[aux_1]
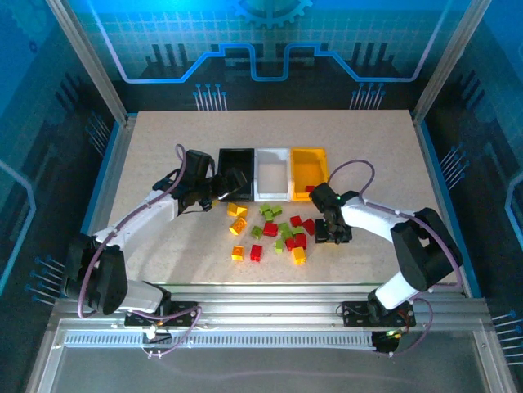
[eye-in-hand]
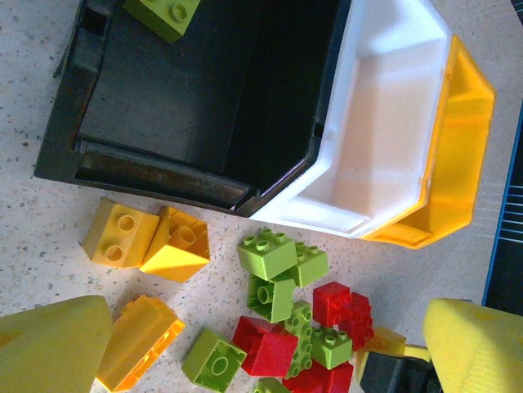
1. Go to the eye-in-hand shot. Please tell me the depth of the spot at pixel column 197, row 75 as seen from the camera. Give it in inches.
8.1
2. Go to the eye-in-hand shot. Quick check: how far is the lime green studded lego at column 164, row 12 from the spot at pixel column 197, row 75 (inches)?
1.7
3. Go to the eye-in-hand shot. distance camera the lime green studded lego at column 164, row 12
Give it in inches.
6.7
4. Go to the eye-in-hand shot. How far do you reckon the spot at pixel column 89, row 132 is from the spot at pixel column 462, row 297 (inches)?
24.3
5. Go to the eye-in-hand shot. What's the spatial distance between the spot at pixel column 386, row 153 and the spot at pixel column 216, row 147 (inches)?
5.4
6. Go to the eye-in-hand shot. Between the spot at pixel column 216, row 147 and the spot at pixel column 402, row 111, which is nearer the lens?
spot at pixel column 216, row 147
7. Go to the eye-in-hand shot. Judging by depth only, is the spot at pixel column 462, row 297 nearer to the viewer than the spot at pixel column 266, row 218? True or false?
False.
